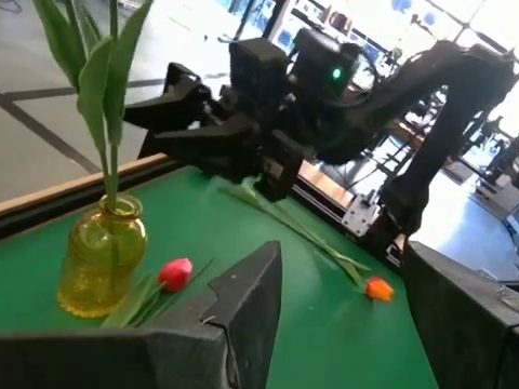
Question: Moving the yellow vase which way, right or left, would make it more off-centre in the picture?
Answer: left

Question: In the camera's view, which way, left or right, should the yellow vase be pushed to move it toward the gripper?
Answer: right

